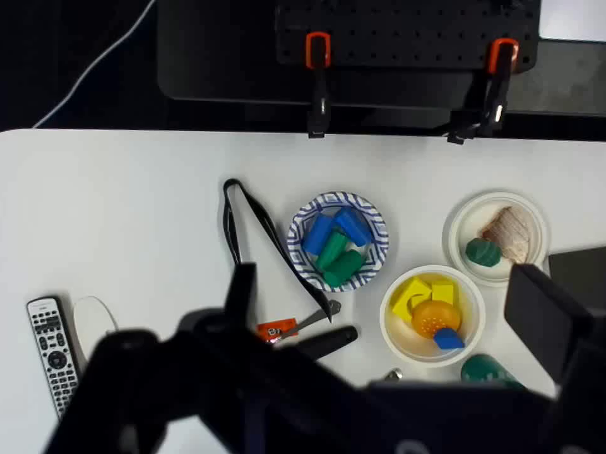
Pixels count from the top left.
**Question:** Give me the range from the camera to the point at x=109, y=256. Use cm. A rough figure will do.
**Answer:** The camera is 70 cm from the point at x=109, y=256.

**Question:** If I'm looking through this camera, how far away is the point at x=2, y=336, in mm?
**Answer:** Approximately 704 mm.

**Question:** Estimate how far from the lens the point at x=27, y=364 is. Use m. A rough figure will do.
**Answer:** The camera is 0.71 m from the point at x=27, y=364.

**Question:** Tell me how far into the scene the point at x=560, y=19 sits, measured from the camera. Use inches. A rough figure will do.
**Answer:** It's about 22 in away.

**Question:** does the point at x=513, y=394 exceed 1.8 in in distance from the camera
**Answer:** Yes.

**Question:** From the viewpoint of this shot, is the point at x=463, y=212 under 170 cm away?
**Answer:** Yes.

